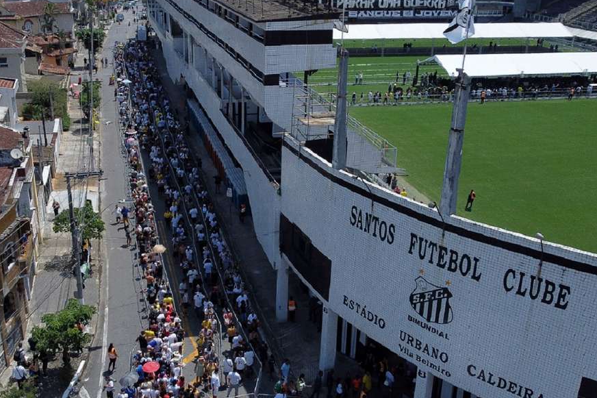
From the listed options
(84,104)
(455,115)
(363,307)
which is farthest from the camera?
(84,104)

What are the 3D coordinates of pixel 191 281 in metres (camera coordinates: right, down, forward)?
(-4.28, 3.31, 25.42)

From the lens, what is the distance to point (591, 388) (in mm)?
13153

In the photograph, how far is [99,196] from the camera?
3509 cm

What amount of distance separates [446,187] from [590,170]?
70.3ft

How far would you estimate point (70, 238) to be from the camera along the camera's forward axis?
101ft

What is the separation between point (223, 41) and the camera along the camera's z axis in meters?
30.7

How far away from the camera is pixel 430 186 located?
93.9ft

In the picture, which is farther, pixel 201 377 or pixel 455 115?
pixel 201 377

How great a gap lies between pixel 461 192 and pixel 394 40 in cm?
4002

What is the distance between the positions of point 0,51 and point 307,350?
130 feet

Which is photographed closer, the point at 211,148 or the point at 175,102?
the point at 211,148

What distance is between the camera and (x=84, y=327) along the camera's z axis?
74.9 feet

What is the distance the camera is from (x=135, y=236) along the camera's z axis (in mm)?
29967

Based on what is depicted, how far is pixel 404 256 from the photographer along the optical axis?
15.9 metres

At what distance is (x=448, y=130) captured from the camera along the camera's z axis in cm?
3944

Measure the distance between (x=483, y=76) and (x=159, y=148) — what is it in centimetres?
2426

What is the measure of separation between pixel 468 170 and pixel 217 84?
15.7m

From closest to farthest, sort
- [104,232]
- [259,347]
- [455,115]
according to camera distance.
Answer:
[455,115] → [259,347] → [104,232]

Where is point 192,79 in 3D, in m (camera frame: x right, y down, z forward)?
(-7.18, -8.08, 43.18)

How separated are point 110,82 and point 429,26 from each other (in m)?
32.5

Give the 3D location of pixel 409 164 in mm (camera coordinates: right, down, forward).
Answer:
(5626, -1731, 32124)

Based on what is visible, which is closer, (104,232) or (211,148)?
(104,232)
